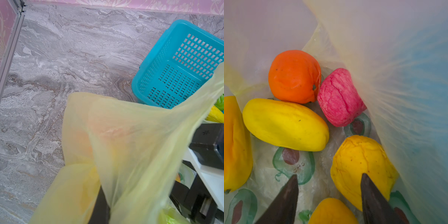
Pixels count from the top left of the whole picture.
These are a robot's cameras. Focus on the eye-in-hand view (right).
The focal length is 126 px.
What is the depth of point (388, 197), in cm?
11.5
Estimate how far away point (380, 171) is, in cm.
11.5
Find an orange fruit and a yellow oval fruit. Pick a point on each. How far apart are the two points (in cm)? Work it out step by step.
Orange fruit: pixel (293, 76), depth: about 16.1 cm
Yellow oval fruit: pixel (359, 163), depth: about 11.9 cm
Offset across the image: about 11.4 cm
Depth offset = 16.1 - 11.9 = 4.2 cm
Straight-line distance = sqrt(offset across the image^2 + depth offset^2) = sqrt(11.4^2 + 4.2^2) = 12.1 cm
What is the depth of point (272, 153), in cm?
19.0
